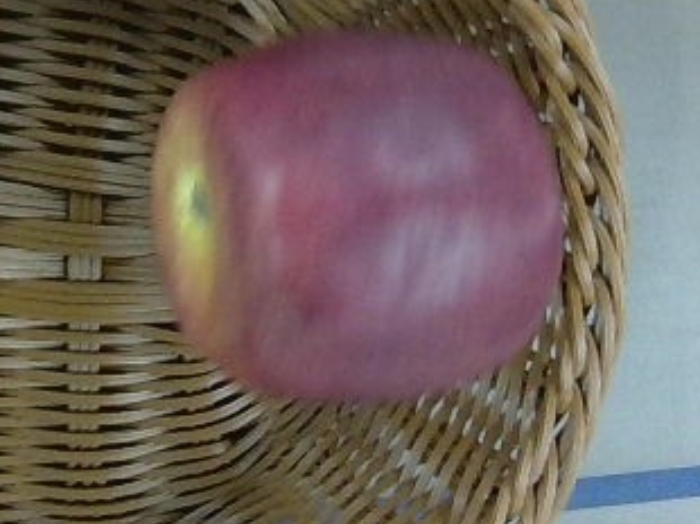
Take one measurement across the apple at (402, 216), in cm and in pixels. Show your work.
Actual size: about 9.3 cm
Edges: (152, 216), (561, 216)
Size in pixels = 561 - 152 = 409 px
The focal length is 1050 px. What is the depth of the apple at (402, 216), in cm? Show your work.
Depth = focal length * actual size / size in pixels = 1050 * 9.3 / 409 = 23.9 cm
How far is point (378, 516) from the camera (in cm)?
27.6
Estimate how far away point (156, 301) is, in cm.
28.6
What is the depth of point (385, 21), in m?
0.272
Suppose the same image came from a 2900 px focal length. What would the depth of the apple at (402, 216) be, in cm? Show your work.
Depth = focal length * actual size / size in pixels = 2900 * 9.3 / 409 = 65.9 cm
